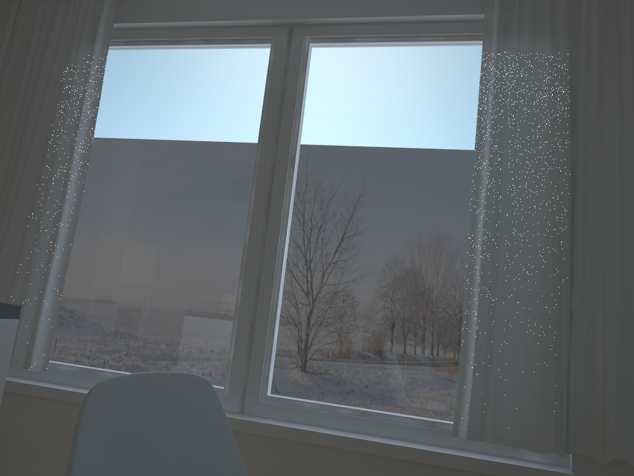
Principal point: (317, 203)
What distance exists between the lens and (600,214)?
2.18 meters

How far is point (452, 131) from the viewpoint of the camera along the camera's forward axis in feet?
8.40

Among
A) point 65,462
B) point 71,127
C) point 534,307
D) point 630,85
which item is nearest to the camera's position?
point 534,307

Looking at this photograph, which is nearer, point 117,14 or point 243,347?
point 243,347

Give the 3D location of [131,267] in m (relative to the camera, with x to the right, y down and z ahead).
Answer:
(-0.94, 0.33, 2.79)

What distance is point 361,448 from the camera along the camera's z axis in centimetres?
221

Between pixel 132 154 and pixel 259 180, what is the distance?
0.75 metres

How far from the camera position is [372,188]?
2588mm

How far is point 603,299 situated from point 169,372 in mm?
1812

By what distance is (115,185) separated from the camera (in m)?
2.91

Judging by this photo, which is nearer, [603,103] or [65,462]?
[603,103]

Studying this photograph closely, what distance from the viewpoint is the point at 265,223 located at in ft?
8.75

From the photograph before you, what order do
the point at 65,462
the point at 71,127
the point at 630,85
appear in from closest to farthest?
the point at 630,85
the point at 65,462
the point at 71,127

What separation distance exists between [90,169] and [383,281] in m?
1.69

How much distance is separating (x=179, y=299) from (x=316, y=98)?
3.95 ft

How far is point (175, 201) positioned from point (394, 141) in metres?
1.15

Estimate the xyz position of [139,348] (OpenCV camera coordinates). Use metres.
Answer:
(-0.87, 0.71, 2.68)

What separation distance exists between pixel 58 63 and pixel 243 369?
1.91 m

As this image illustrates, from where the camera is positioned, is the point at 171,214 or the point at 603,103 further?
the point at 171,214

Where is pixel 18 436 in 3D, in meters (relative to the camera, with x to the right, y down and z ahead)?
(-1.43, 1.12, 2.62)

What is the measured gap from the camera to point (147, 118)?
9.71 ft

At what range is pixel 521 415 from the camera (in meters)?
2.03

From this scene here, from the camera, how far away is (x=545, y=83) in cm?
234
